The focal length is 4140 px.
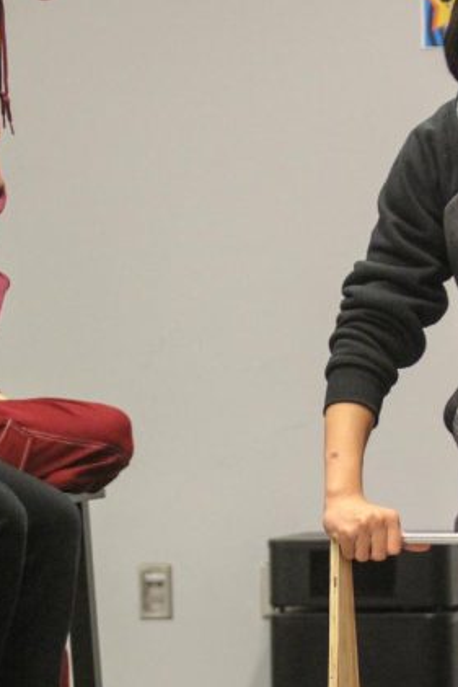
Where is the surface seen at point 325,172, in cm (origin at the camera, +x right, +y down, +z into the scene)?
(21, -37, 897)

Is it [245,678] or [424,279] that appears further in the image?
[245,678]

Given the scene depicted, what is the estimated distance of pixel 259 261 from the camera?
29.7ft

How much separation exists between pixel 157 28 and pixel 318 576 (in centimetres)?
141

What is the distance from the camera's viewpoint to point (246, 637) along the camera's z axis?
908cm

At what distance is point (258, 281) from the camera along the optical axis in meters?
9.04

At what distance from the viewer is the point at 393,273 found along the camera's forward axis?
4.99 metres

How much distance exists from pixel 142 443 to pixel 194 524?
21 centimetres

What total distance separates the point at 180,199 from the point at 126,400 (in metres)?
0.46

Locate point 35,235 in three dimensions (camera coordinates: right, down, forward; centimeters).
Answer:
(-43, -24, 925)

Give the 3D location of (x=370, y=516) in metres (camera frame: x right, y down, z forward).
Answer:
(0.15, 0.19, 4.44)

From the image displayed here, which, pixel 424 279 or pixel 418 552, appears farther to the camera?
pixel 418 552

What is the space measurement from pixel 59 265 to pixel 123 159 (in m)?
0.28

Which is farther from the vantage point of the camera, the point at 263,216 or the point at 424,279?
the point at 263,216

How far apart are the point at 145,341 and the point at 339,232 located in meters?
0.52

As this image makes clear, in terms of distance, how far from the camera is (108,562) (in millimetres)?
9160

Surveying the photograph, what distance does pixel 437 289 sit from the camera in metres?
5.06

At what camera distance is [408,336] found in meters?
5.04

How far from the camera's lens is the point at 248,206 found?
905 centimetres

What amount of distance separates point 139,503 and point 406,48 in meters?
1.17

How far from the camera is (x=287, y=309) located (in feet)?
29.6
